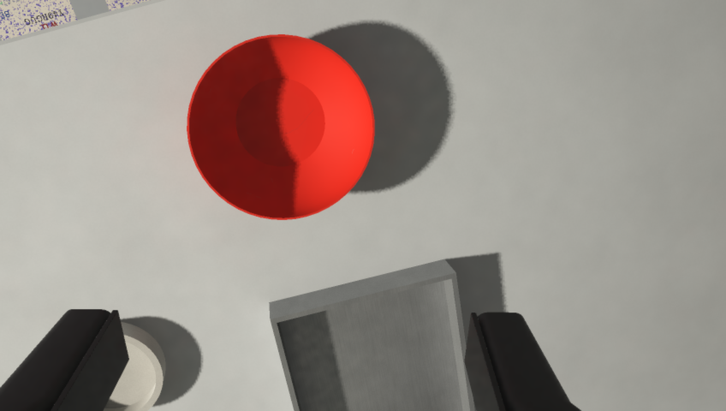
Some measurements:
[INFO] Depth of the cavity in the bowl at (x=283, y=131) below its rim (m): 0.028
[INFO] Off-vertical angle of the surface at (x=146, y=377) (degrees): 90
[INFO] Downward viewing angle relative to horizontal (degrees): 70
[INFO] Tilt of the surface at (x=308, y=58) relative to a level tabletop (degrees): 48
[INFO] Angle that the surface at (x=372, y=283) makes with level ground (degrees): 90
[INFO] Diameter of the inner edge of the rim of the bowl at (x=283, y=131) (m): 0.089
